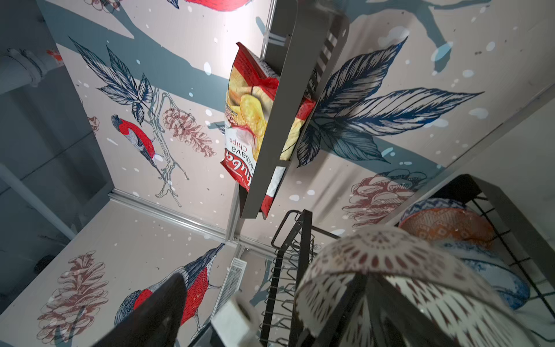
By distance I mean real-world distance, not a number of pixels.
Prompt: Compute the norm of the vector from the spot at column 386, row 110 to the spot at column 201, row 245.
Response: approximately 79.6 centimeters

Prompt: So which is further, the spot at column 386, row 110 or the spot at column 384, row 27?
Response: the spot at column 386, row 110

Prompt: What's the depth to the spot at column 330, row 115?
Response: approximately 43.3 centimeters

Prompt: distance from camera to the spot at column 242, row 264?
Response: approximately 71.4 centimeters

